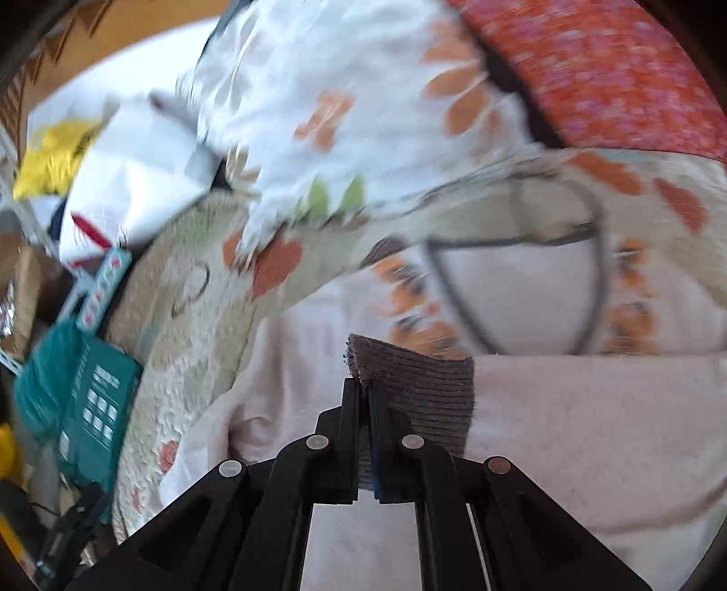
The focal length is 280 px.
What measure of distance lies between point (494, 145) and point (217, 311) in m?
0.427

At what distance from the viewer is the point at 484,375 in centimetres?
17.7

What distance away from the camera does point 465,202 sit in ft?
0.903

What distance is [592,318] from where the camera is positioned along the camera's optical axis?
0.532 ft

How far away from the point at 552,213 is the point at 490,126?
0.387 ft

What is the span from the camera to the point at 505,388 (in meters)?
0.169

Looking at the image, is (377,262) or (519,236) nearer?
(519,236)

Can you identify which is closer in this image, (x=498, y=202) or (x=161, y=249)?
(x=498, y=202)

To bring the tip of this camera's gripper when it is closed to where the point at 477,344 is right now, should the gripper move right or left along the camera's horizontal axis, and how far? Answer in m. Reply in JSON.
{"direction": "right", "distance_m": 0.093}

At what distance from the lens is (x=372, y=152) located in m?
0.271

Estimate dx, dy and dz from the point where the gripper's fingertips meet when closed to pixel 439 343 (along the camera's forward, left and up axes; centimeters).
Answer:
(9.3, -6.5, 1.2)

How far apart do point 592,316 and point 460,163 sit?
0.213 meters

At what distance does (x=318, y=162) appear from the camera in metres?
0.296

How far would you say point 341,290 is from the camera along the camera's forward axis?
0.974ft

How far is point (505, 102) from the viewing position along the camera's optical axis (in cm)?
23.2

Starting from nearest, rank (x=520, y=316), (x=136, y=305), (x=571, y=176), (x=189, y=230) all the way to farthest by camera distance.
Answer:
(x=520, y=316), (x=571, y=176), (x=136, y=305), (x=189, y=230)

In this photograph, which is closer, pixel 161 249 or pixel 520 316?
pixel 520 316

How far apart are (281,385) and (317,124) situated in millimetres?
289

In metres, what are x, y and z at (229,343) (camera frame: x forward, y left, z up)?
(0.332, 0.167, -0.040)

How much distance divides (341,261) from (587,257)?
261 mm

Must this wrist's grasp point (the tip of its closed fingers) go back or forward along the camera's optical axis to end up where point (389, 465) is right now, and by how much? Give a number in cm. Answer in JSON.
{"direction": "back", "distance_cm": 5.8}

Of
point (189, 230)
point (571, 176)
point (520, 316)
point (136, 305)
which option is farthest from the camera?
point (189, 230)

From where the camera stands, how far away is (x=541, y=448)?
14.0 centimetres

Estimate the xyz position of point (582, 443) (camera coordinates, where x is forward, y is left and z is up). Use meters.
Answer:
(0.126, -0.149, -0.087)

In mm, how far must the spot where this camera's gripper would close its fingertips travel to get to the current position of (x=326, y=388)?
124

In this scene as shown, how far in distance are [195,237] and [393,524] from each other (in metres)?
0.630

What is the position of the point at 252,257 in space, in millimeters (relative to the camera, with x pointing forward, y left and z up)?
(374, 152, 78)
